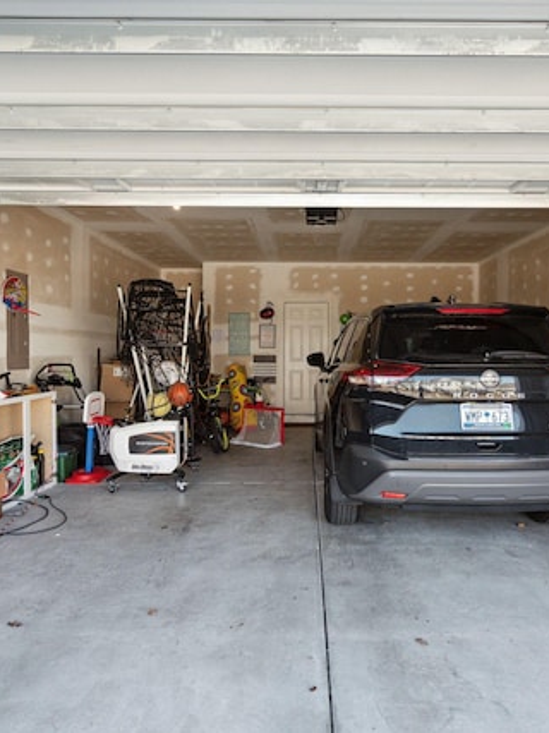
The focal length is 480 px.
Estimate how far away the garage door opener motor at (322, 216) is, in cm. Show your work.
Edges: (304, 216), (340, 216)
Real span ~ 38.1 cm
Span in the image = 340 - 304 = 36 px
Distance = focal length * real span / span in the image = 480 * 38.1 / 36 = 508.0 cm
